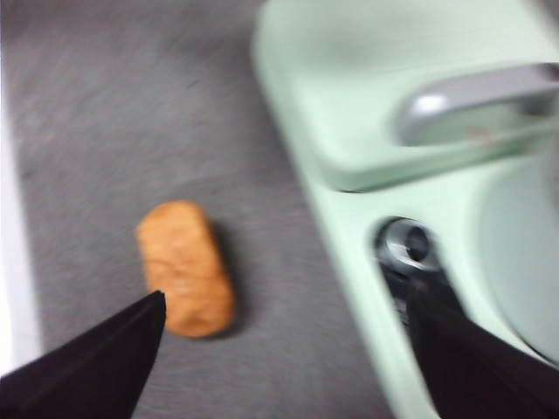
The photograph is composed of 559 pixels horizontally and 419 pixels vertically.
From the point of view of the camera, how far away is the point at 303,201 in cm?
33.8

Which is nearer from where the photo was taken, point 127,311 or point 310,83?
point 127,311

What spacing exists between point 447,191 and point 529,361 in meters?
0.235

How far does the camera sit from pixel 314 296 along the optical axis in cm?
30.8

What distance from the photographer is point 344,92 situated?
10.88 inches

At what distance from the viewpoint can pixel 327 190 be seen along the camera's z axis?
0.283 m

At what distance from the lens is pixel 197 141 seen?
13.52 inches

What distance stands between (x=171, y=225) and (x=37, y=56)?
218 mm

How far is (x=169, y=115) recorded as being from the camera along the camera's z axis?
13.73 inches

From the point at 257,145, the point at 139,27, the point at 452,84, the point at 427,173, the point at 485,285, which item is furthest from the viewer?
the point at 139,27

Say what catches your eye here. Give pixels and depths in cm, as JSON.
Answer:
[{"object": "potato", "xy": [184, 266], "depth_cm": 26.2}]

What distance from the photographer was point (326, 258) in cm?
32.1

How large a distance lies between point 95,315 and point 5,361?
0.194ft

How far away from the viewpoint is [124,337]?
0.313 ft

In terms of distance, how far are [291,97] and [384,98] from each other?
66 mm

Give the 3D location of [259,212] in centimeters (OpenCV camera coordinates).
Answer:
(-2.2, 0.4, 32.7)

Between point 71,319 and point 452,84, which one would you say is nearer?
point 452,84

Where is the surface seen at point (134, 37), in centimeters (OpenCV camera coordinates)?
(-14.4, -16.1, 37.5)
